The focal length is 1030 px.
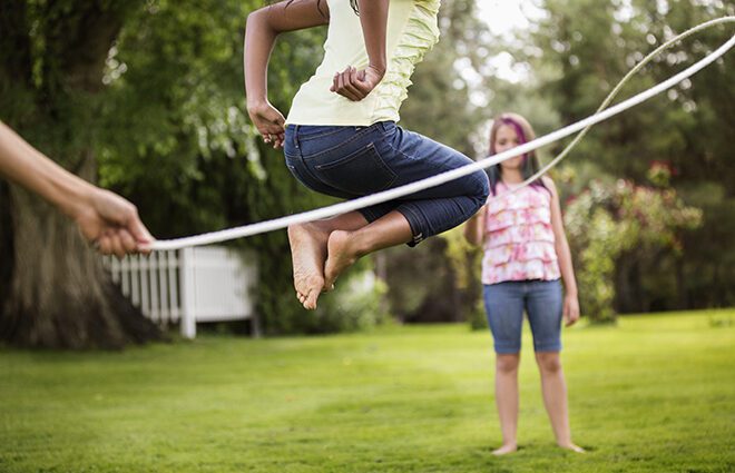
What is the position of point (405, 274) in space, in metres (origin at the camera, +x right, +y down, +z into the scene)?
(1.09, 1.08, 29.23)

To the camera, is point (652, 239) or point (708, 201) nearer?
point (652, 239)

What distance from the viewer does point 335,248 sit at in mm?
3262

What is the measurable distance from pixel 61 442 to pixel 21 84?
20.2 feet

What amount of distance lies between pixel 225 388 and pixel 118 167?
6.78 m

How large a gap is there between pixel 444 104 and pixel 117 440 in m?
22.1

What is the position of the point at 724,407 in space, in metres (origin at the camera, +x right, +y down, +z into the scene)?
(2.27, 1.09, 6.54)

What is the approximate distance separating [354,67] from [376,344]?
11.5 meters

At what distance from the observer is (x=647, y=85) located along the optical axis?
76.2ft

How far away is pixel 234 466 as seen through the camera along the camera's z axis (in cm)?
504

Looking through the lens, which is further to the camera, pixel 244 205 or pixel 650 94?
pixel 244 205

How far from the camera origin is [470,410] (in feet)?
22.9

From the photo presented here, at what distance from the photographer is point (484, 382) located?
8617mm

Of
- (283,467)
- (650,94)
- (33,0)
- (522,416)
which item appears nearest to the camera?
(650,94)

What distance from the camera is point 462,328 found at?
19.4 meters

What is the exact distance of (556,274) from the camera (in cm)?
529

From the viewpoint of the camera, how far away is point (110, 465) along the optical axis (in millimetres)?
5148

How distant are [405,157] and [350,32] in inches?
16.5

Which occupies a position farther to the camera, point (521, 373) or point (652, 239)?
point (652, 239)

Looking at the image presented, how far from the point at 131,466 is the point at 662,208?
1504 cm

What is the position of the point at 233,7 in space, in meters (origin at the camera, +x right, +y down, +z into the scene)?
(-1.57, -2.68, 12.01)

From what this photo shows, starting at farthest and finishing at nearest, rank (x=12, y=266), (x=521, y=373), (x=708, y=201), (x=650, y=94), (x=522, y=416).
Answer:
(x=708, y=201) > (x=12, y=266) > (x=521, y=373) > (x=522, y=416) > (x=650, y=94)

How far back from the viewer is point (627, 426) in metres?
6.01
